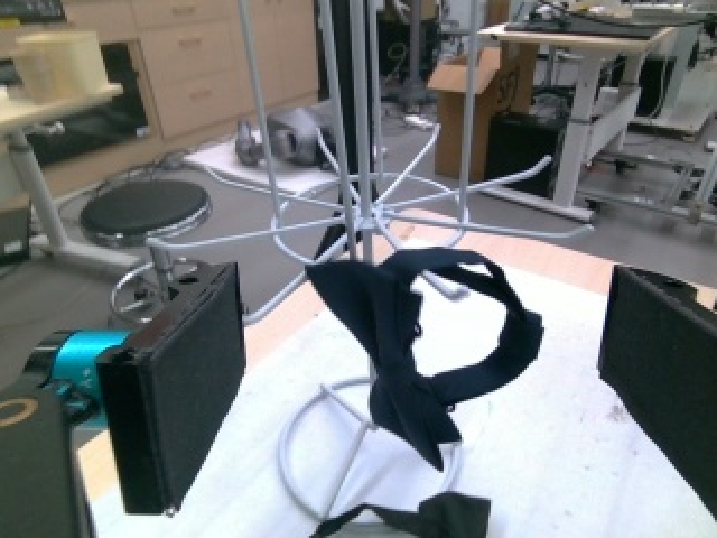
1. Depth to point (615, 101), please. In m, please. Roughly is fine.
2.29 metres.
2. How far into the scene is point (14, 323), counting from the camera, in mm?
1541 millimetres.
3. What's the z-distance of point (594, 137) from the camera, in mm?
1915 millimetres.
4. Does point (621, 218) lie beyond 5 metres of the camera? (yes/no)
No.
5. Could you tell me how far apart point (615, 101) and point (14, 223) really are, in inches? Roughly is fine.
107 inches.
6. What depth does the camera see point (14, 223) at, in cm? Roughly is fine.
201 centimetres.
